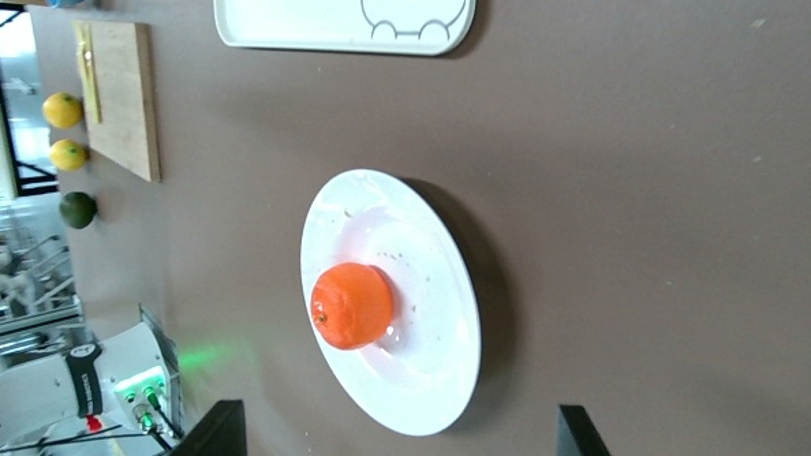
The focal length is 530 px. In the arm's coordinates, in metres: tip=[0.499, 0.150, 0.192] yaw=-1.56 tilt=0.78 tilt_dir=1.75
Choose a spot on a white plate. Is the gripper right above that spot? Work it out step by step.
White plate: at (411, 378)
Spot straight below the gripper: (657, 268)
Offset right in the picture ~ -0.201 m
Offset up in the picture ~ -0.143 m
Picture right, in the arm's axes = (cos(yaw), sin(yaw)) = (cos(-1.56), sin(-1.56)) = (0.011, -1.000)
Picture up, in the arm's axes = (-sin(yaw), cos(yaw)) = (1.000, 0.011)
Move = offset right * picture right + offset up * picture up = -0.201 * (0.011, -1.000) + (-0.143) * (1.000, 0.011) = (-0.145, 0.199) m
Target = tip + move = (0.499, 0.150) + (-0.145, 0.199) = (0.354, 0.349) m
Distance to move = sqrt((-0.145)**2 + 0.199**2) = 0.246 m
Lined up (within 0.02 m)? 0.246 >= 0.02, so no
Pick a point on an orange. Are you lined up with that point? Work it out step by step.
Orange: at (350, 303)
Spot straight below the gripper: (657, 268)
Offset right in the picture ~ -0.228 m
Offset up in the picture ~ -0.068 m
Picture right, in the arm's axes = (cos(yaw), sin(yaw)) = (cos(-1.56), sin(-1.56)) = (0.011, -1.000)
Picture up, in the arm's axes = (-sin(yaw), cos(yaw)) = (1.000, 0.011)
Move = offset right * picture right + offset up * picture up = -0.228 * (0.011, -1.000) + (-0.068) * (1.000, 0.011) = (-0.071, 0.227) m
Target = tip + move = (0.499, 0.150) + (-0.071, 0.227) = (0.428, 0.377) m
Distance to move = sqrt((-0.071)**2 + 0.227**2) = 0.238 m
Lined up (within 0.02 m)? 0.238 >= 0.02, so no
